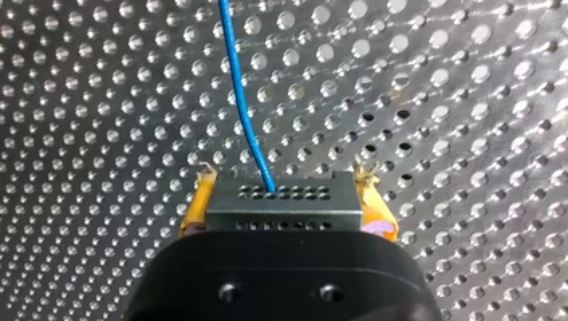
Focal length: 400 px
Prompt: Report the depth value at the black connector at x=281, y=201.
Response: approximately 11.0 cm

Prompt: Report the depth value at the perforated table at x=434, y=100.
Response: approximately 22.1 cm

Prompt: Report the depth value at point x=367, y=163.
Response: approximately 24.5 cm

